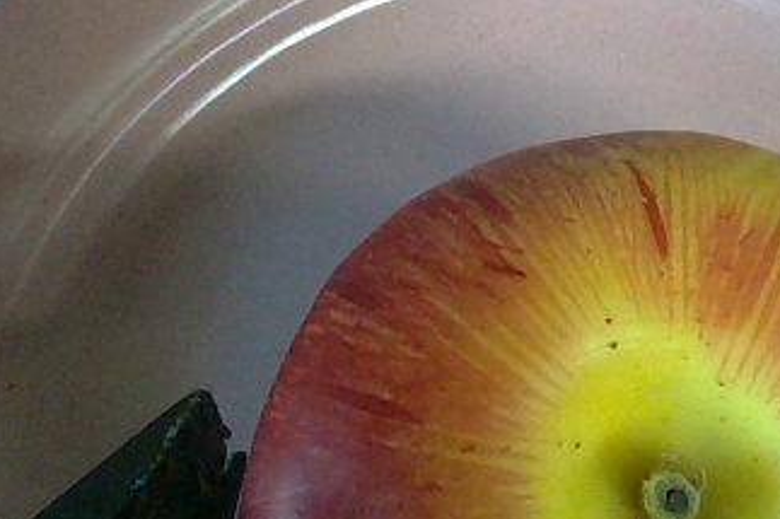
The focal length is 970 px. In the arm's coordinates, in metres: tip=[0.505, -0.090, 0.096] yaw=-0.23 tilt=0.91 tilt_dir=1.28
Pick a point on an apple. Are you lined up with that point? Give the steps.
Apple: pixel (648, 464)
Going straight down, the gripper lands at: (610, 404)
Error right in the image ≈ -0.002 m
Error up in the image ≈ -0.010 m
Image right, in the arm's axes = (cos(yaw), sin(yaw)) = (cos(-0.23), sin(-0.23)) = (0.974, -0.228)
Image up, in the arm's axes = (-sin(yaw), cos(yaw)) = (0.228, 0.974)
Move = error right * image right + error up * image up = -0.002 * (0.974, -0.228) + (-0.010) * (0.228, 0.974) = (-0.004, -0.009) m
New position = tip + move = (0.505, -0.090) + (-0.004, -0.009) = (0.501, -0.099) m
Length of the move = sqrt((-0.004)^2 + (-0.009)^2) = 0.010 m
Lined up (within 0.02 m)? 0.010 < 0.02, so yes
